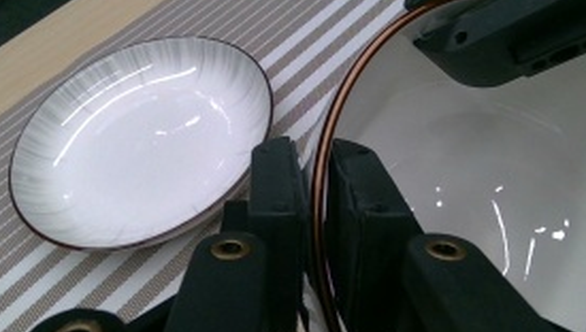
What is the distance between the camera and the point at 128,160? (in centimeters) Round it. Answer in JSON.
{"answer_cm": 32}
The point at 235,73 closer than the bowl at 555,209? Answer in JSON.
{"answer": false}
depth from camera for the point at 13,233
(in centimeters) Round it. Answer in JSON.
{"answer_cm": 31}
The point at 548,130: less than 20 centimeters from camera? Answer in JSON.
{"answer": true}
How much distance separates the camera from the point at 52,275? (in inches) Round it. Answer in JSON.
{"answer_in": 11}
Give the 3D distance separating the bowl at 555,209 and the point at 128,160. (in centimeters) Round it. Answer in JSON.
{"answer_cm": 26}
